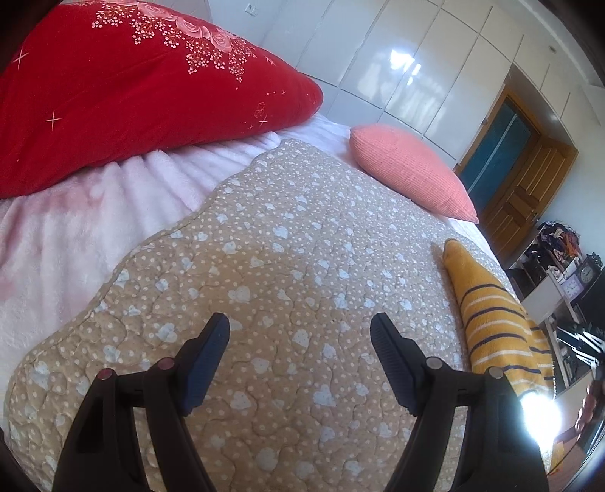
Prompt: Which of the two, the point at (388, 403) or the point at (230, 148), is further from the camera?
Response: The point at (230, 148).

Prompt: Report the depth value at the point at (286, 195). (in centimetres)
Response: 31 cm.

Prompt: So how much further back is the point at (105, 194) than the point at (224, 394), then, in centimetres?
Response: 7 cm.

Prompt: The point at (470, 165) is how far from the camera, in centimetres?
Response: 222 cm.

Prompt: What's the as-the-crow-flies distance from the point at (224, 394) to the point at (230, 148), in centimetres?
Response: 37 cm.

